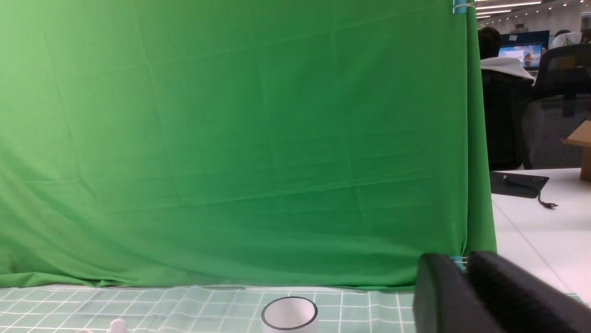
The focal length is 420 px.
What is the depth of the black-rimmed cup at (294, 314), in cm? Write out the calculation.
Real span ≈ 7.7 cm
Opposite edges: (261, 314), (317, 314)
Apparent span = 317 − 261 = 56 px
Depth = focal length × real span ÷ apparent span = 420 × 7.7 ÷ 56 = 57.8 cm
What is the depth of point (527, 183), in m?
1.227
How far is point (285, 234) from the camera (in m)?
0.764
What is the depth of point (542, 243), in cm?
86.3
